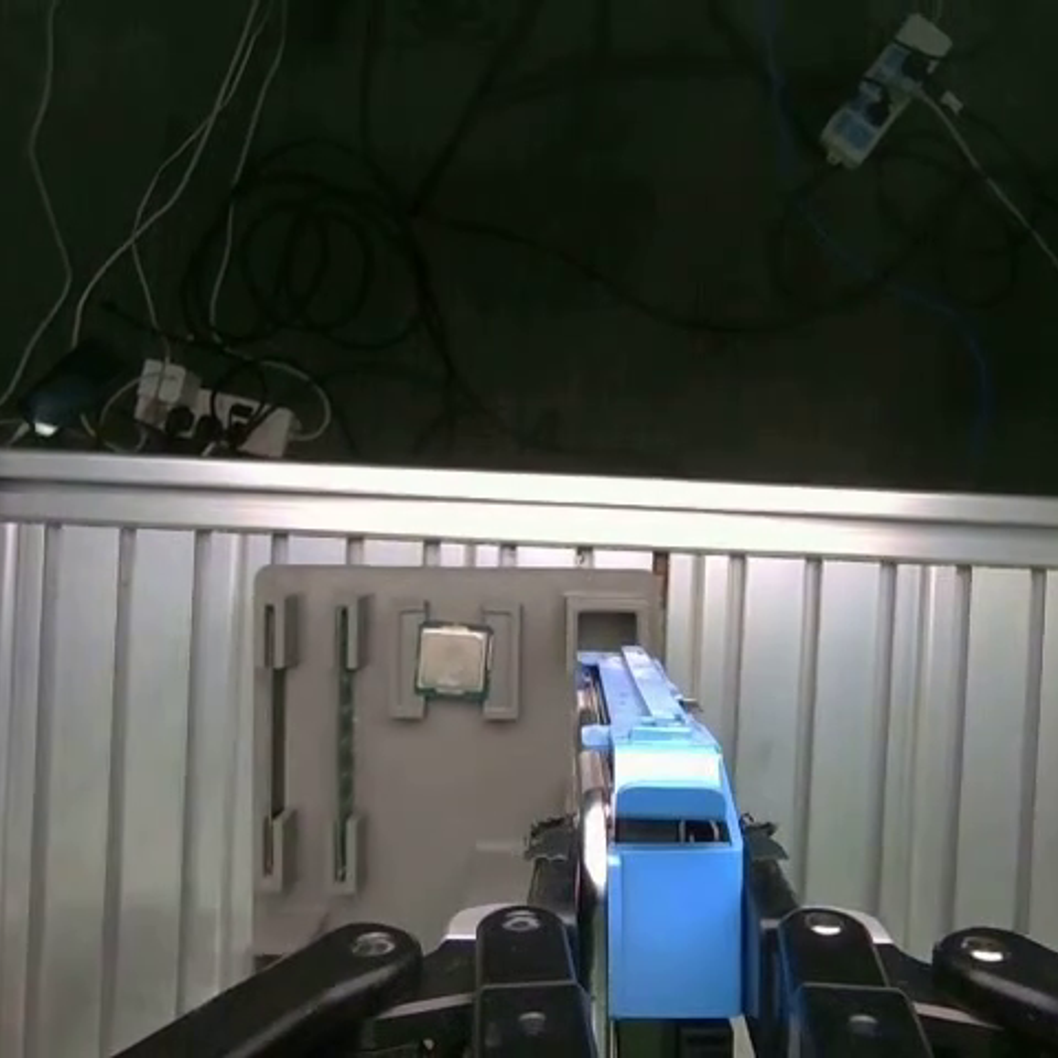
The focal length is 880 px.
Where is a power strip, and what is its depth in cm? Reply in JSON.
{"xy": [913, 56], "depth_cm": 125.6}
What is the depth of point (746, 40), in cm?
125.7
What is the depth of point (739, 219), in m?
1.268
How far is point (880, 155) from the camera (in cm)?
127.0
